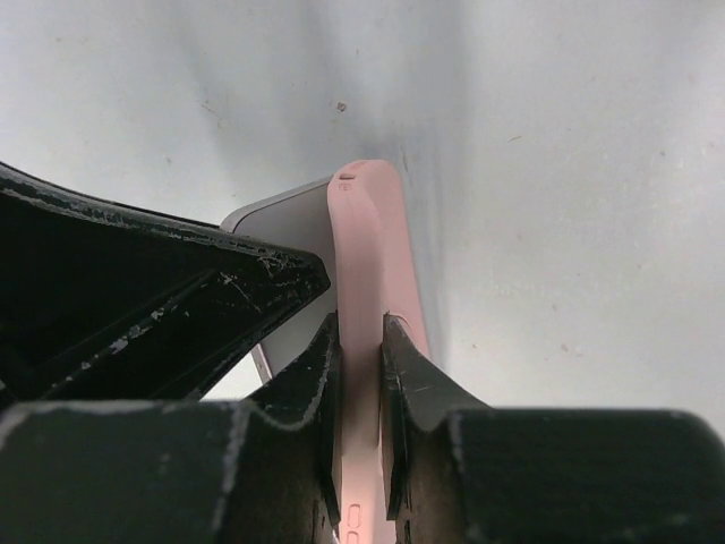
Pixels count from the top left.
(1) Not the pixel distance, the real one: how far is the point at [18, 95] from the point at [687, 296]? Roughly is fine. Spell it out.
Solution: Three hundred forty-eight millimetres.
(2) Not the pixel distance, the real one: how far is the point at [577, 299] from the point at [594, 171]? Roughly is fine. Spell it out.
Solution: Fifty-four millimetres.
(3) Not the pixel distance, the real one: how far is the point at [443, 136] from the point at [11, 134]? Roughly is fine. Spell it out.
Solution: Two hundred fifty-five millimetres.
(4) Which of the point at [594, 171] and the point at [11, 134] is the camera farther from?
Solution: The point at [11, 134].
(5) Report the depth value at the point at [393, 194]. Roughly is fine. Spell it out.
Solution: One hundred eighty-eight millimetres.
(6) How far away from the viewer does the point at [443, 136] sit? Roughly is fine. Spell it out.
Solution: One hundred eighty-one millimetres.
